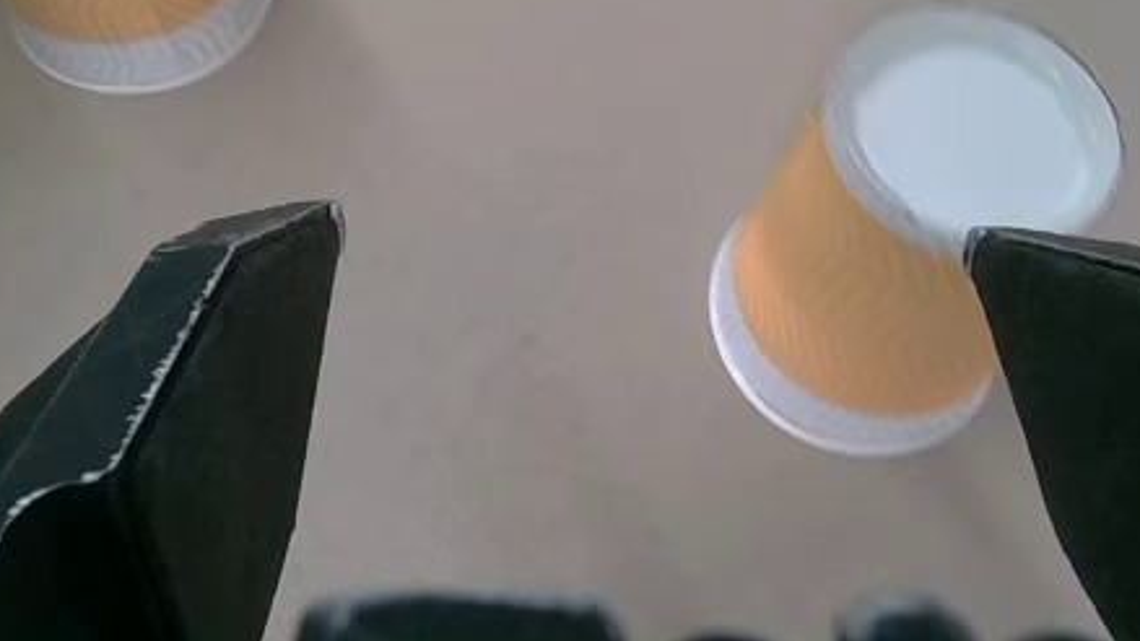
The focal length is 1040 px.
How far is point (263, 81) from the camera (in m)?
0.288
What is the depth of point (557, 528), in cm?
22.9
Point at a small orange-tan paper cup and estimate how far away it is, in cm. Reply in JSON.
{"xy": [964, 123], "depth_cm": 19.4}
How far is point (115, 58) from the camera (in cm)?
27.0
